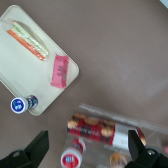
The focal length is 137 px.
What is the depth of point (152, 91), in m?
0.492
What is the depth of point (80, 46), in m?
0.513
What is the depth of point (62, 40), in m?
0.519
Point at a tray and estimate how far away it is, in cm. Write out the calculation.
Position in the image: (5, 60)
Edges: (2, 82), (49, 36)
Apparent span = √((49 − 2)² + (82 − 36)²) = 66 px
True span ≈ 27.2 cm
Distance = focal length × true span ÷ apparent span = 137 × 27.2 ÷ 66 = 56.5 cm
